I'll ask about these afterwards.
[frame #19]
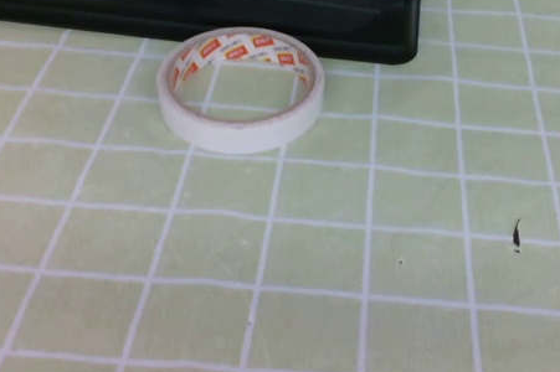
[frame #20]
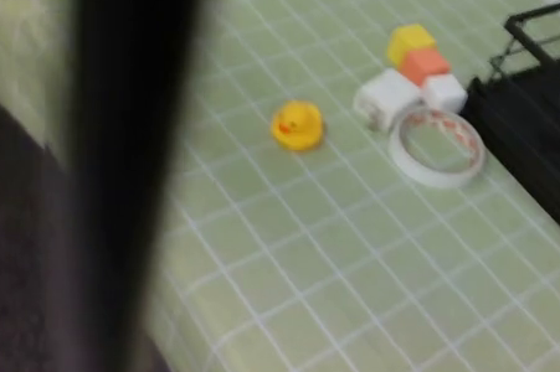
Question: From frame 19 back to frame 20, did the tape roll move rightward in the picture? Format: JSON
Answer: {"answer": "yes"}

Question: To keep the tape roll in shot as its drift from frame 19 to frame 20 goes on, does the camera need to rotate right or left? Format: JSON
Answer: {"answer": "right"}

